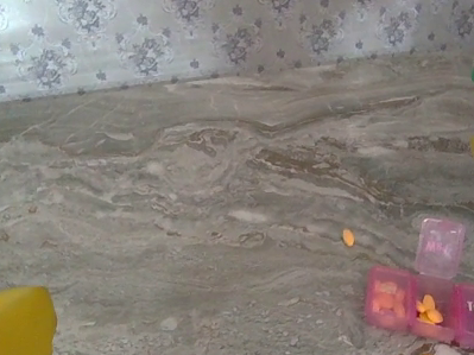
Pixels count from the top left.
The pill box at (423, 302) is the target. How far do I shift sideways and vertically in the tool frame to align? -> 10.9 centimeters right, 16.6 centimeters down.
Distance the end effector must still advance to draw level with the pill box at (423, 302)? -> 17.0 centimeters.
